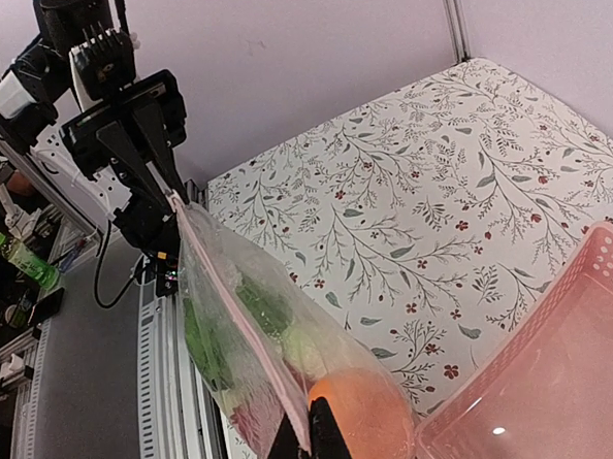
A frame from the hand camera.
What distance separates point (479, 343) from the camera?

I'd say 34.0 centimetres.

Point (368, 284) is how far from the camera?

44.7 centimetres or so.

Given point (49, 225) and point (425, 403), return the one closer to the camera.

Point (425, 403) is nearer the lens.

